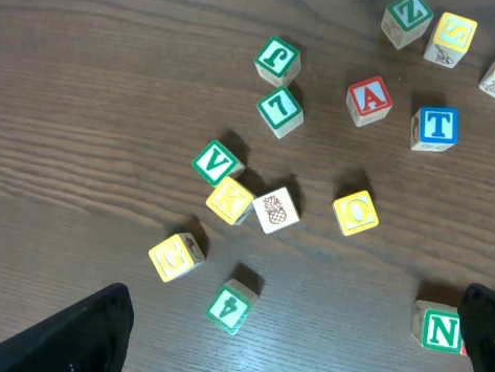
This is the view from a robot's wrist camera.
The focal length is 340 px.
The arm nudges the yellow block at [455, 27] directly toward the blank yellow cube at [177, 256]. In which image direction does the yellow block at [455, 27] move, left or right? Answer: left
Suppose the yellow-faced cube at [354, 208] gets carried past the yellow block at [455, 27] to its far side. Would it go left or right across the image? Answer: right
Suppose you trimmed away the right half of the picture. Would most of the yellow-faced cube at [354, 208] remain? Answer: no
